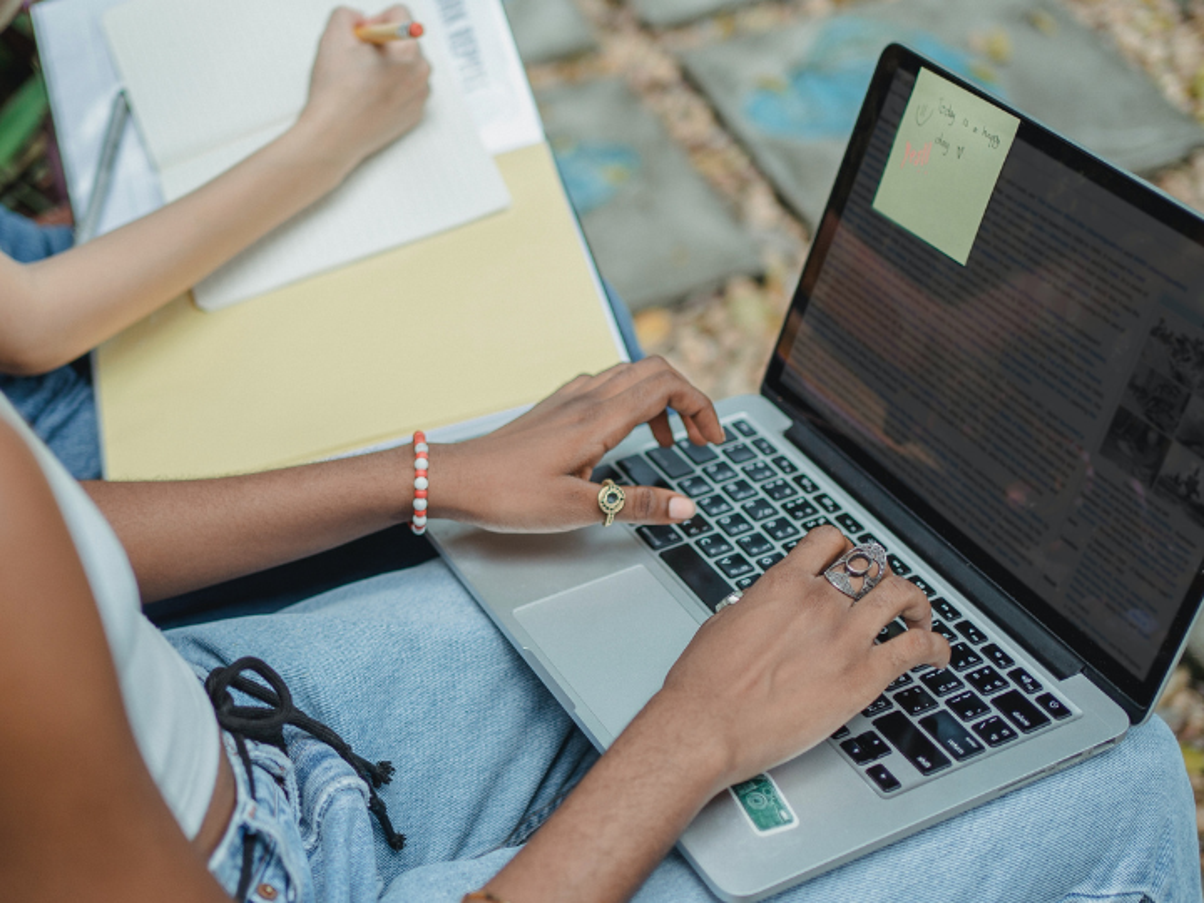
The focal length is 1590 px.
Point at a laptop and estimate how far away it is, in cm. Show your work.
Location: (925, 454)
Edges: (684, 855), (1119, 173)
Size in the image = sqrt((1119 - 684)^2 + (855 - 173)^2) = 809 px
True size ≈ 34.1 cm
Depth = focal length * true size / size in the image = 1590 * 34.1 / 809 = 67.0 cm
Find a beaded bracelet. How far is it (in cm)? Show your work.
Location: (420, 484)
Edges: (418, 535), (420, 430)
Size in the image = sqrt((420 - 418)^2 + (535 - 430)^2) = 105 px
True size ≈ 4.8 cm
Depth = focal length * true size / size in the image = 1590 * 4.8 / 105 = 72.7 cm
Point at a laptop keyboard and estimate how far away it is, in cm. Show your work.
Location: (765, 534)
Edges: (651, 450), (1002, 748)
Size in the image = sqrt((1002 - 651)^2 + (748 - 450)^2) = 460 px
True size ≈ 19.8 cm
Depth = focal length * true size / size in the image = 1590 * 19.8 / 460 = 68.4 cm
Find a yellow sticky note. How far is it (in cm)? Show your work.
Location: (945, 164)
Edges: (930, 243), (959, 87)
Size in the image = sqrt((959 - 930)^2 + (243 - 87)^2) = 159 px
True size ≈ 6.7 cm
Depth = focal length * true size / size in the image = 1590 * 6.7 / 159 = 67.0 cm
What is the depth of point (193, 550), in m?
0.712
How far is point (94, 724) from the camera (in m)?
0.487
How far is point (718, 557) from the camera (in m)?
0.720
